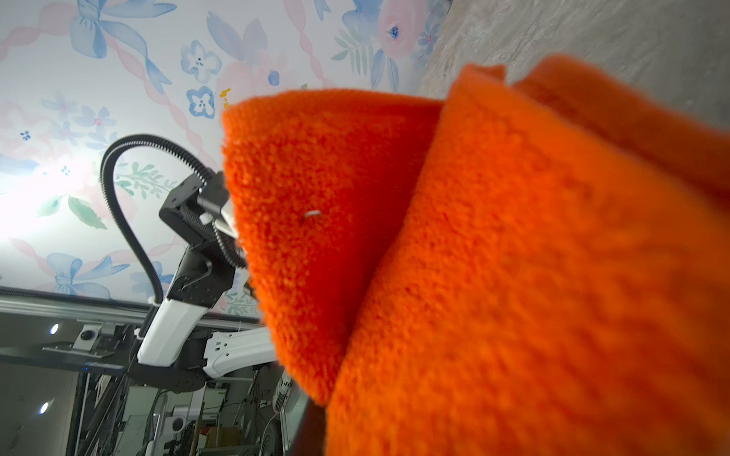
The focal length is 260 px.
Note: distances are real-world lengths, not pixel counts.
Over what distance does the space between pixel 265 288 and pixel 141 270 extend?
800 mm

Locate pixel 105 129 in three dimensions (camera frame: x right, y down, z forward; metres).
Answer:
(-0.511, -0.194, 0.535)

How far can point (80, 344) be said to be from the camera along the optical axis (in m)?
0.625

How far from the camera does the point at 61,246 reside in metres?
0.594

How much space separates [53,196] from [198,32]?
45.7 cm

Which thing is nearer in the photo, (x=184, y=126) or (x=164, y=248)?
(x=184, y=126)

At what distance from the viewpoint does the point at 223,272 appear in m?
0.332

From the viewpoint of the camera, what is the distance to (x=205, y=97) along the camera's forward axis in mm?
577

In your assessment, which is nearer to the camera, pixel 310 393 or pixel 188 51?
pixel 310 393

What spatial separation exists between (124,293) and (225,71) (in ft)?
1.947

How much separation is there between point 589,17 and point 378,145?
0.469m

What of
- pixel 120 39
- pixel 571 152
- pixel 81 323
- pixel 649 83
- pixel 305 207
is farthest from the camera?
pixel 81 323

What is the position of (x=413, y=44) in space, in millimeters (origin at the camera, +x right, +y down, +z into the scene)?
(174, -466, 692)

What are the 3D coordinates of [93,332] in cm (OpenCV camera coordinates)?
(-65.0, 24.9, 64.9)

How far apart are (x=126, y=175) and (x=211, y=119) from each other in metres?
0.221

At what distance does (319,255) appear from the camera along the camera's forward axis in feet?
0.214

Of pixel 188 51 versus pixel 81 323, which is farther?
pixel 81 323

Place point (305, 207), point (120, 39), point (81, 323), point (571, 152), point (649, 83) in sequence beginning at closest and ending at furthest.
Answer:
1. point (571, 152)
2. point (305, 207)
3. point (649, 83)
4. point (120, 39)
5. point (81, 323)

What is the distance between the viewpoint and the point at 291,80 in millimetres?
626

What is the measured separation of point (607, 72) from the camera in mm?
302

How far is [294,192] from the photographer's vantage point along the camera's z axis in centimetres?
6.3

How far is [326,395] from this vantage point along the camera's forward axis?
0.063 metres

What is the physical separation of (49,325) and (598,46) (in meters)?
1.163
